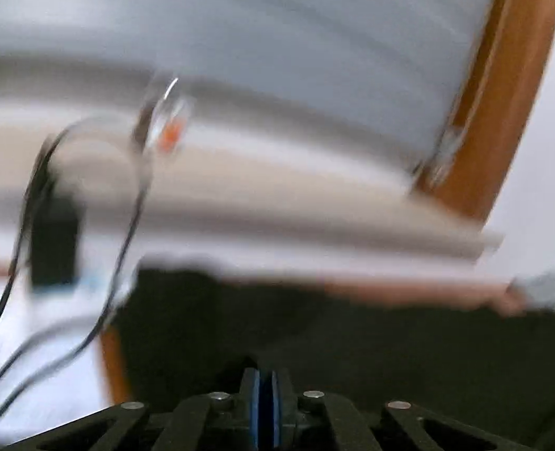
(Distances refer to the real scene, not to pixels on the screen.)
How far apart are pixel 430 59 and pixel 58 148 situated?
0.459 meters

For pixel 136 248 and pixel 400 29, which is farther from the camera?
pixel 400 29

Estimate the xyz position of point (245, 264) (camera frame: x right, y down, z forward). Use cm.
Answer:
(-3.4, 4.1, 41.2)

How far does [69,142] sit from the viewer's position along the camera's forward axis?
28.8cm

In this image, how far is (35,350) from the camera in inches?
8.41

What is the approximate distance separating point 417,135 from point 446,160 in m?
0.063

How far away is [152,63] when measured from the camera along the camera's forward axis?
0.331 meters

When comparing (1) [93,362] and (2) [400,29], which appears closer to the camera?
(1) [93,362]

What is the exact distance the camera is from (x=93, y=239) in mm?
325

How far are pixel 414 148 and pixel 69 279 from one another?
0.468 metres

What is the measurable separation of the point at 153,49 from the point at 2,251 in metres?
0.227

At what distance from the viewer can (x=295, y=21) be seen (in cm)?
37.8

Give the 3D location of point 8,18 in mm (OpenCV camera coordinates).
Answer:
(-229, -193, 248)

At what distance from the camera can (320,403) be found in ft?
0.291

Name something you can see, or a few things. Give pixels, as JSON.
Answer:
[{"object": "garment", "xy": [362, 343]}]

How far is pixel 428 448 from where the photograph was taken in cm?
6.2

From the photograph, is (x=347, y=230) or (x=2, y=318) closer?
(x=2, y=318)

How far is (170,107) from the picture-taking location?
31.4 centimetres
